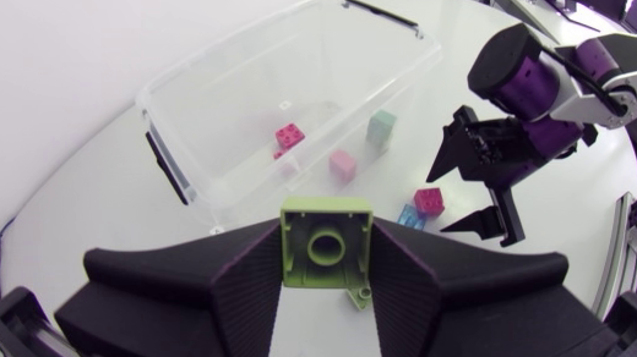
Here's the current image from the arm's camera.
* **measured depth of pixel <145, 120>:** 22.3 cm
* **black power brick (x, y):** no black power brick in view
* **depth of pixel <497, 29>:** 58.5 cm
* **measured depth of the pink-red brick at <428, 199>:** 32.7 cm
